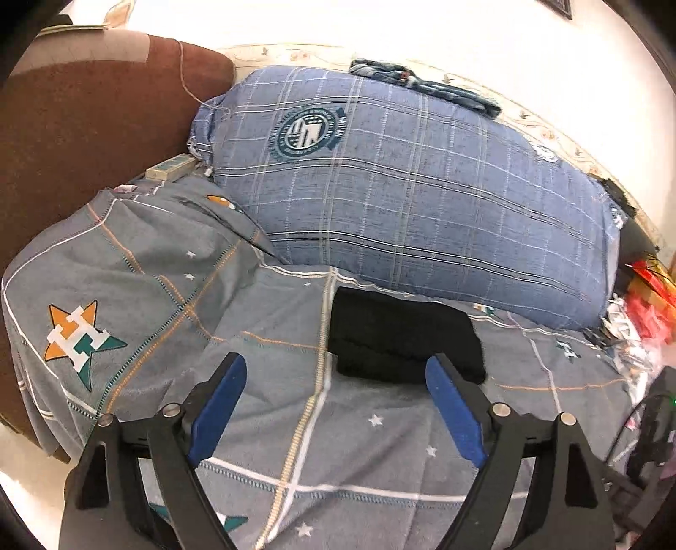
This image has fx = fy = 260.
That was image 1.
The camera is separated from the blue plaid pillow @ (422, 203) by forty-seven centimetres.
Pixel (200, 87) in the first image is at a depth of forty-five centimetres.
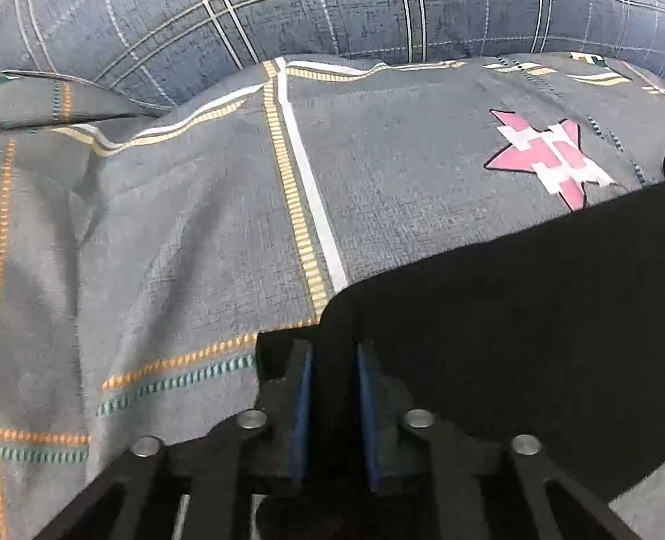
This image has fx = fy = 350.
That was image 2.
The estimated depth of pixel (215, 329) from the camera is fifteen centimetres.
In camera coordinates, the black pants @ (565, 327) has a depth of twelve centimetres.
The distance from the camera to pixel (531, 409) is eleven centimetres.
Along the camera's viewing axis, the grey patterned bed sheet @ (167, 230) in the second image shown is eighteen centimetres out.
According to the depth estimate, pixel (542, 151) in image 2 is nineteen centimetres from the camera.
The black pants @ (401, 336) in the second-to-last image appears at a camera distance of thirty-one centimetres.
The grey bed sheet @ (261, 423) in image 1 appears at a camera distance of twenty-three centimetres.
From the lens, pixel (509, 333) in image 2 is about thirteen centimetres away.
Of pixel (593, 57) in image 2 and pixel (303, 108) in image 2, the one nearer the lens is pixel (303, 108) in image 2.
